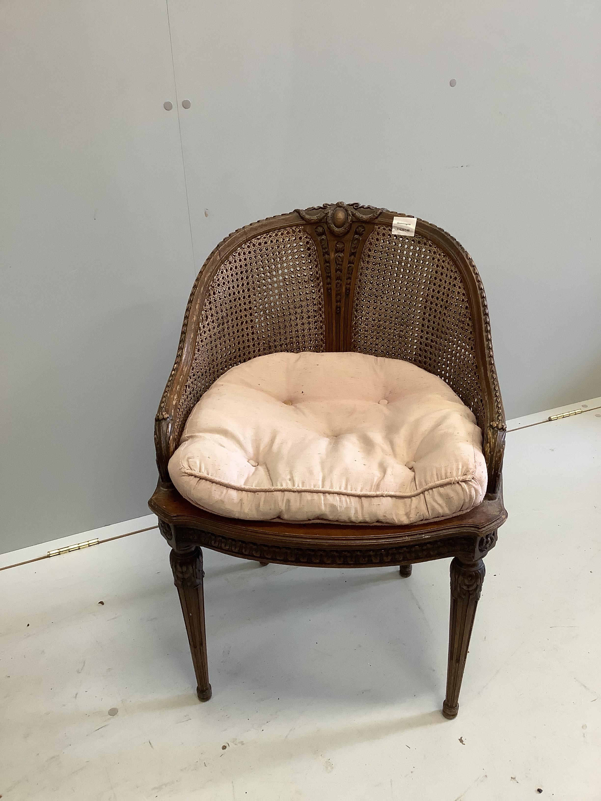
[request] Please work out how wide the wooden chair frame at (x=333, y=539) is. Report lengths in feet.
[reply] 1.6 ft
[request] Longest side of the wooden chair frame at (x=333, y=539) — how long (feet)?
[reply] 2.5 ft
[request] Let me know the length of the pink tufted cushion. Report lengths in feet.
[reply] 1.4 ft
